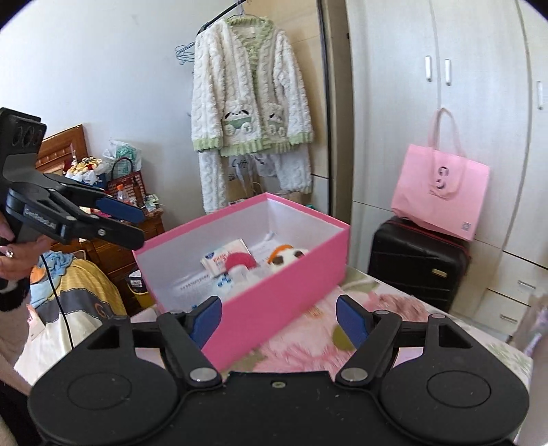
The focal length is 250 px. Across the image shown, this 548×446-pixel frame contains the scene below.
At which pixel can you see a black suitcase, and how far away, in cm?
[416, 262], 76.0 cm

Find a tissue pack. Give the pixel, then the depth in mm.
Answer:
[222, 255], 462 mm

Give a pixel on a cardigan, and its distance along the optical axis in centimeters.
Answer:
[250,99], 93.9 centimeters

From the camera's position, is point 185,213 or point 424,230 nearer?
point 424,230

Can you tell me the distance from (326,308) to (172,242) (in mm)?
274

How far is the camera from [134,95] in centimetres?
111.8

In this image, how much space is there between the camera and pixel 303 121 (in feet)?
3.500

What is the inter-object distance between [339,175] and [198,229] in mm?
1004

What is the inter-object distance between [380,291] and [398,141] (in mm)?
696

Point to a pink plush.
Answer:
[240, 261]

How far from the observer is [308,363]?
305mm

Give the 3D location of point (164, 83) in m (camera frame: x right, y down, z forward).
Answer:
(-0.672, -0.948, 1.190)

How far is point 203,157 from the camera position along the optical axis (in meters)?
1.027

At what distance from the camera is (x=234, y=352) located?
0.994ft

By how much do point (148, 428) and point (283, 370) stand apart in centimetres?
29.3

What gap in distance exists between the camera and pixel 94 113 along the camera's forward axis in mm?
1014

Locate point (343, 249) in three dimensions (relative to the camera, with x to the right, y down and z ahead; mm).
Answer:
(104, 9, 392)

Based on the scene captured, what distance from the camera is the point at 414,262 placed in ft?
2.512

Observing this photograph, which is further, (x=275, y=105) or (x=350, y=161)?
(x=350, y=161)

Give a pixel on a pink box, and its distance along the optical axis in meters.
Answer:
(284, 302), 0.330 meters

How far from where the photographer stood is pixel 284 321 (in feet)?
1.149

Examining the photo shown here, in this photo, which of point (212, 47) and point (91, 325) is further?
point (212, 47)
